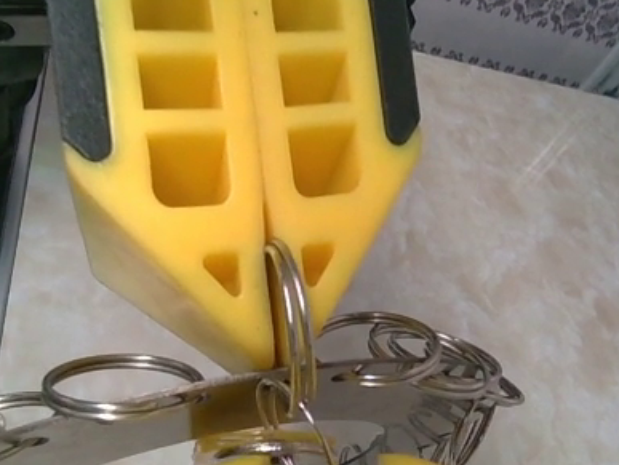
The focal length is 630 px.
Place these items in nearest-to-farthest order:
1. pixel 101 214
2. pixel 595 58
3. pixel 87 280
pixel 101 214
pixel 87 280
pixel 595 58

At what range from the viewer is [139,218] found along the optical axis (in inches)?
3.21

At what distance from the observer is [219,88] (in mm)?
87

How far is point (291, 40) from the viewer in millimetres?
90

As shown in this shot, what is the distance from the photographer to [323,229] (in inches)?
3.47

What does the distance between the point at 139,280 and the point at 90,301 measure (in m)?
0.335

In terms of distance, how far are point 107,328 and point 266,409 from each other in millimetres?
323

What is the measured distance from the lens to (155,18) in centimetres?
9.1

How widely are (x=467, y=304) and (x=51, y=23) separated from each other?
476 millimetres

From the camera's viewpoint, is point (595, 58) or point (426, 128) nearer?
point (426, 128)

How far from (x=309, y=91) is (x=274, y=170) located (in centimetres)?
1.6

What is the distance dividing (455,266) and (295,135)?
47.3 cm

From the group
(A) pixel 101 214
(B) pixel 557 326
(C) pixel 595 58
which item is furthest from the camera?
(C) pixel 595 58

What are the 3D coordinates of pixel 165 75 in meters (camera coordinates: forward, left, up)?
(0.087, 0.020, 0.021)

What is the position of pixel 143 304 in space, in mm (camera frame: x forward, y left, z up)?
(102, 27, -12)

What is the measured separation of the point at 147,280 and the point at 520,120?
0.704 metres

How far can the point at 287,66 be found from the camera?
91mm

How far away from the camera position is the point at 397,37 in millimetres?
95

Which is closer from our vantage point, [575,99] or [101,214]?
[101,214]

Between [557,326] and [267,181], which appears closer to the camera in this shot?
[267,181]

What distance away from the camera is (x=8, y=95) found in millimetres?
391

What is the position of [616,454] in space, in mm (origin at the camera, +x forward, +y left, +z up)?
(476, -239, -173)

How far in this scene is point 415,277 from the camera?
0.518 metres
